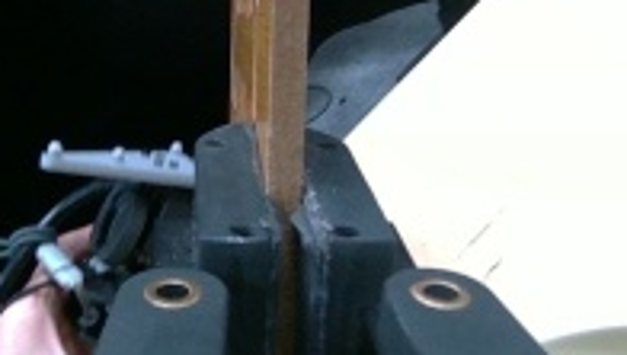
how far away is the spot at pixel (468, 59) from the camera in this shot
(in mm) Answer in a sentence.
Measured from the camera, the spot at pixel (468, 59) is 531 millimetres away.
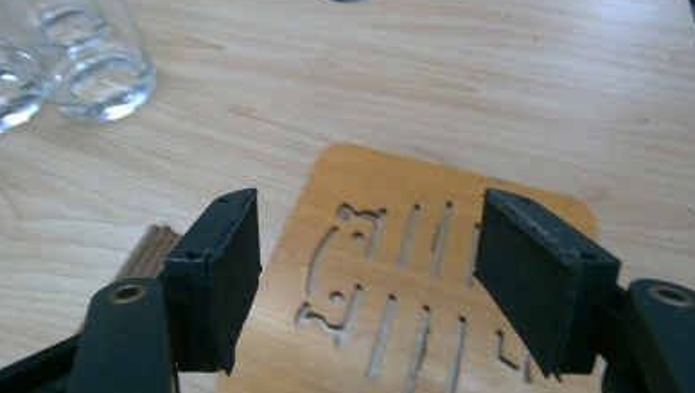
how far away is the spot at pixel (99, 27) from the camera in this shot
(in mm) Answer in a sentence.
Measured from the camera, the spot at pixel (99, 27) is 200 millimetres away.
